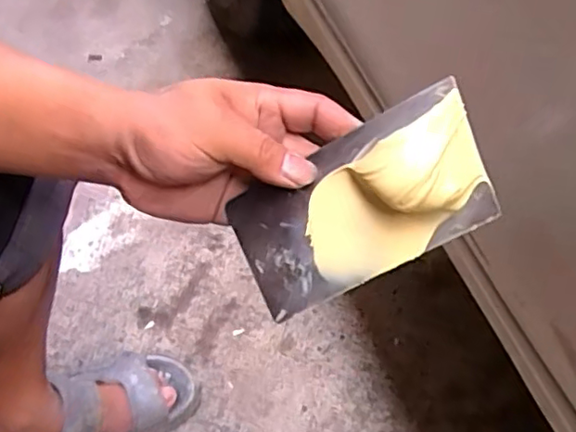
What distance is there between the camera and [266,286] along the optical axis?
0.33 m

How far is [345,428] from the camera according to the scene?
0.72 metres

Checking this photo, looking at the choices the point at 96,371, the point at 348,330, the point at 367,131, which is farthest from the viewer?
the point at 348,330

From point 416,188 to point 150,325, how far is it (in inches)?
24.11

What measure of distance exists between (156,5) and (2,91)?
108.3 centimetres

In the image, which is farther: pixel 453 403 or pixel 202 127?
pixel 453 403

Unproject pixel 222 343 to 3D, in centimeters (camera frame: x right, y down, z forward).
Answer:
(-8.7, 16.9, 80.4)

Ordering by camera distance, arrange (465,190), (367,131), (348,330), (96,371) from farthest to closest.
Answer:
(348,330), (96,371), (367,131), (465,190)

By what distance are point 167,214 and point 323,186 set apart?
8.9 cm

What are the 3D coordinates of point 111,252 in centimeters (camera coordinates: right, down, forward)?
(-26.3, 5.5, 90.3)

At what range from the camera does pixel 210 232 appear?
0.92 m

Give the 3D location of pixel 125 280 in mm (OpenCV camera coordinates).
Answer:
(-233, 93, 871)

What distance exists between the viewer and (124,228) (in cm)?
93.3

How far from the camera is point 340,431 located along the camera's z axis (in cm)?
72.2

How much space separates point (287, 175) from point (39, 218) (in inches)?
9.48

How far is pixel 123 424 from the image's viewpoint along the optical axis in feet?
2.31

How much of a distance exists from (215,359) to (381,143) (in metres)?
0.55

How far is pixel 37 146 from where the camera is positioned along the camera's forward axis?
1.089 feet

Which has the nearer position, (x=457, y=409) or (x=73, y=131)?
(x=73, y=131)

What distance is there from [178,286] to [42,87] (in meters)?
0.57

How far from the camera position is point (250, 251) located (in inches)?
13.11

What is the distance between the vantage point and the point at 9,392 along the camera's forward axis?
1.993ft

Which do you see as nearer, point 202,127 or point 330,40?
point 202,127
